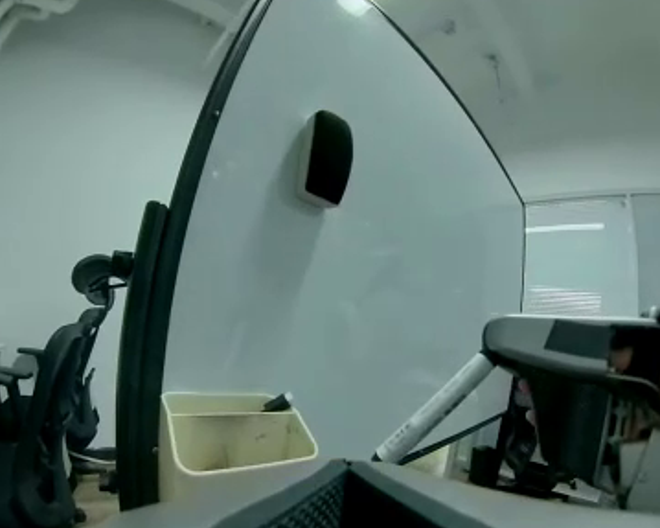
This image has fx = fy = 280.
[request] Is point [210, 243] nearer the camera than point [138, 409] is? Reply YES or NO.
[reply] NO
[request] which is deeper point [374, 103] or point [254, 492]
[reply] Point [374, 103]
[request] Can you tell how far point [171, 333] is from the camera (centimeters)?
[reply] About 22.9 cm
[request] Which is farther from the spot the photo was taken from, point [102, 433] or point [361, 105]?
[reply] Point [102, 433]
